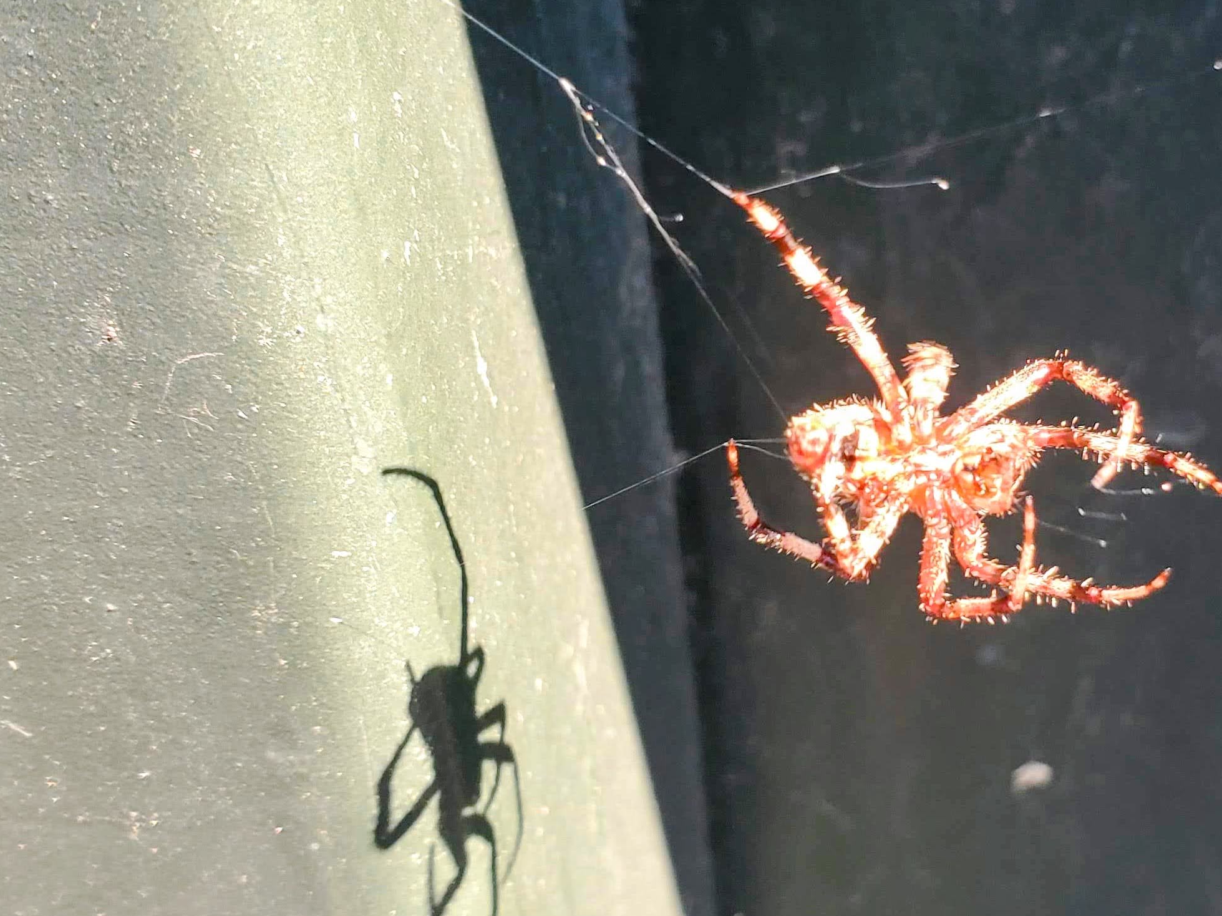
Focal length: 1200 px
[INFO] range to the spider seen at 940,459: 62mm
[INFO] the spider seen at 940,459 length estimate: 30mm
